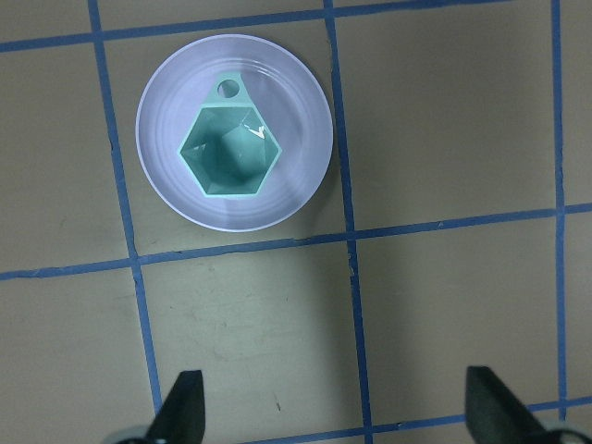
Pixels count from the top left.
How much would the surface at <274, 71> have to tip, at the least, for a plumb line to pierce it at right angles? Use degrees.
27

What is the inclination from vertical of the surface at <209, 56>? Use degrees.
57

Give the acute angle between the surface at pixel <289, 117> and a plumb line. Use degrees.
82

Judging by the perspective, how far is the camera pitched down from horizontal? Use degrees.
82

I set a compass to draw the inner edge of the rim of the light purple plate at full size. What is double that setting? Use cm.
19.0

